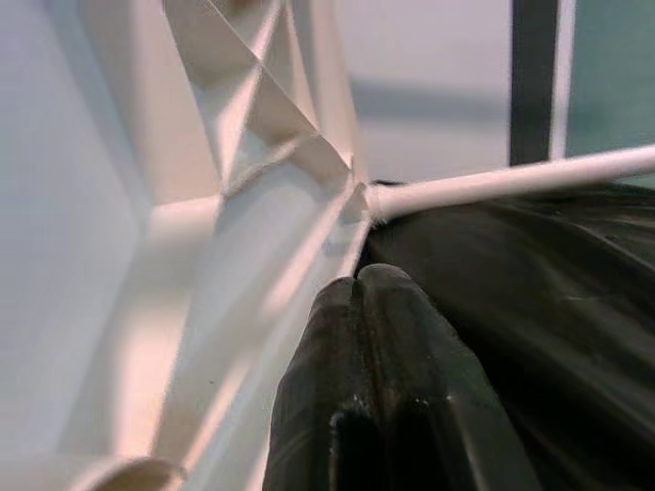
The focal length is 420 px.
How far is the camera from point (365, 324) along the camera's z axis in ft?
0.218

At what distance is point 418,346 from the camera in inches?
2.56

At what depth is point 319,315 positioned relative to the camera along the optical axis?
69 mm

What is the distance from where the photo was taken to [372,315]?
69mm

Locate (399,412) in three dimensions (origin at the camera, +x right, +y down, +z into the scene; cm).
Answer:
(0.9, 2.3, 5.4)

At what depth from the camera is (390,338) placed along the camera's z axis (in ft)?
0.223

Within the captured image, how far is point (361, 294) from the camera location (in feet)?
0.241

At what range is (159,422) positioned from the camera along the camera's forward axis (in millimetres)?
79

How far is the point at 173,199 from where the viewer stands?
0.358 feet

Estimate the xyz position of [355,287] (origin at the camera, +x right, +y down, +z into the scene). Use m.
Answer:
(0.005, 0.009, 0.075)

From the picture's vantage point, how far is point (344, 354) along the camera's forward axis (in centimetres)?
5.9

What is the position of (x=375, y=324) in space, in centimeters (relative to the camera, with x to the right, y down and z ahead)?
(0.8, 1.4, 6.8)
